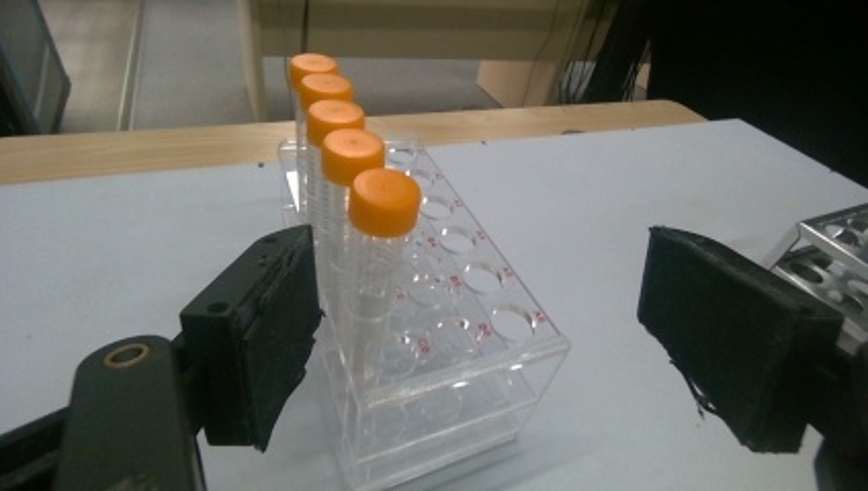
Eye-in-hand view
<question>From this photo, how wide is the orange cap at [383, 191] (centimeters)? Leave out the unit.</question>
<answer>2.1</answer>
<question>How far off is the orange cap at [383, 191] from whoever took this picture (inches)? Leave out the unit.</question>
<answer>5.1</answer>
